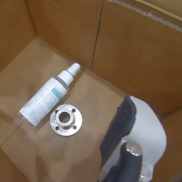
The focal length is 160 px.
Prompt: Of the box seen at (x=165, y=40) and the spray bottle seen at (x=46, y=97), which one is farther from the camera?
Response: the spray bottle

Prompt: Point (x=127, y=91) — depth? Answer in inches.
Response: about 11.3 in

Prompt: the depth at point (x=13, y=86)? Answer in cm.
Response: about 28.8 cm

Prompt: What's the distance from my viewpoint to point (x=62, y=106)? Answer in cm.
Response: about 27.7 cm

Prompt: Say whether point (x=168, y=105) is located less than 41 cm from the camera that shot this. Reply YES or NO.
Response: YES

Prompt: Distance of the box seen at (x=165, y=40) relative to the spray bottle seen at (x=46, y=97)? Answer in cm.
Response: about 17.2 cm

